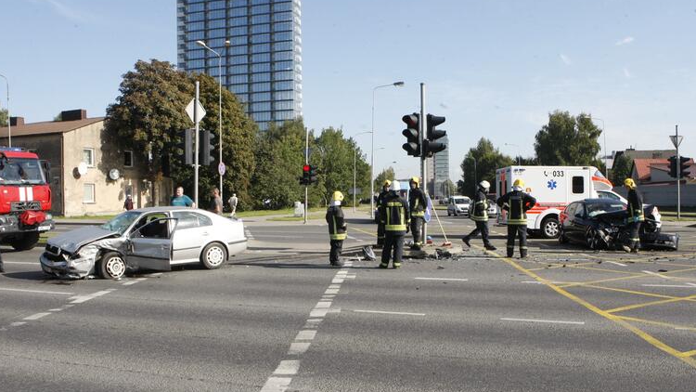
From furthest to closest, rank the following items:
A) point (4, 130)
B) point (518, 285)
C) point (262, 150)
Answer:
point (262, 150), point (4, 130), point (518, 285)

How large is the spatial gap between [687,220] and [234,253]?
28971mm

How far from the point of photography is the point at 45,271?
458 inches

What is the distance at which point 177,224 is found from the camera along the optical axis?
12.5 metres

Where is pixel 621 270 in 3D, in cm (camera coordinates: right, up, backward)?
(570, -156, -1239)

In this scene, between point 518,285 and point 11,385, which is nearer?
point 11,385

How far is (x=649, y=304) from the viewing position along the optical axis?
8.74 meters

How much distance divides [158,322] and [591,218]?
13079mm

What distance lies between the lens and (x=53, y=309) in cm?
866

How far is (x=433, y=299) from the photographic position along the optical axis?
924 centimetres

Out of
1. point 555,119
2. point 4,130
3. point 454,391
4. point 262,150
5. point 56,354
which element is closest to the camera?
point 454,391

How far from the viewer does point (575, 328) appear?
7185 millimetres

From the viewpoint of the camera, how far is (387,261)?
13.0m

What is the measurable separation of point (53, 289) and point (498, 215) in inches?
693

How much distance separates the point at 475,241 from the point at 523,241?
5.15m

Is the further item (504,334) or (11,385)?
(504,334)

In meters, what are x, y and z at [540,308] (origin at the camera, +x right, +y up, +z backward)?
(2.74, -1.60, -8.43)

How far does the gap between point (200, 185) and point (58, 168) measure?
11906 millimetres

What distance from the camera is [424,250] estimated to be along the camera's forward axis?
15.2m

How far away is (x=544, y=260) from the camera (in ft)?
47.1

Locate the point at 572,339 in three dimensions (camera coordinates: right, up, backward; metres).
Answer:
(2.50, -1.60, -6.62)

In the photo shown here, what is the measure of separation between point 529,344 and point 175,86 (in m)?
46.1

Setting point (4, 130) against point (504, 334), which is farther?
point (4, 130)
